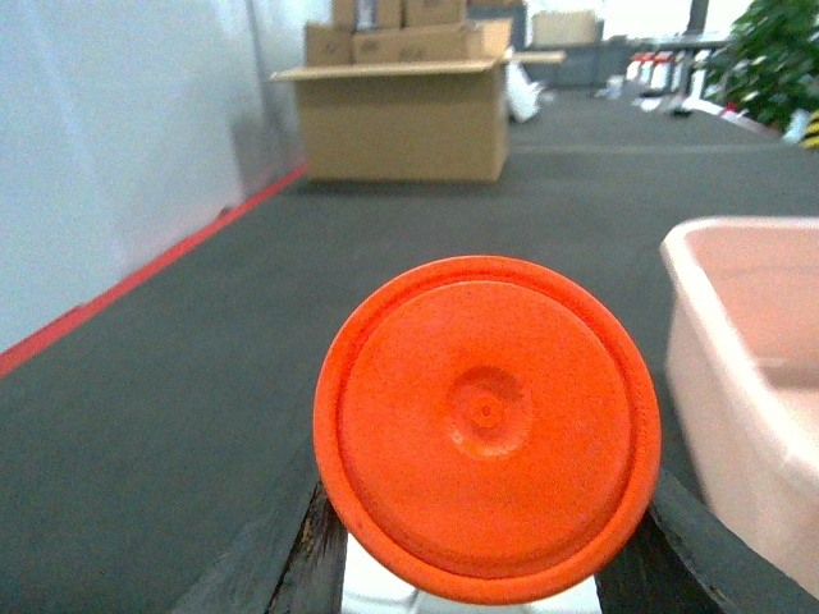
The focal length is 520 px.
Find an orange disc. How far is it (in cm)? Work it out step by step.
Pixel: (488, 418)
Edges: (314, 430), (659, 430)
Size in pixels = 659 - 314 = 345 px
Actual size ≈ 4.5 cm
Depth = focal length × actual size / size in pixels = 520 × 4.5 / 345 = 6.8 cm
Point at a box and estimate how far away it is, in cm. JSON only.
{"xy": [328, 45], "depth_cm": 114.1}
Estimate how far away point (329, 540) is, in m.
0.07
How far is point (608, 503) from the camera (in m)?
0.07
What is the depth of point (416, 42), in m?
1.08
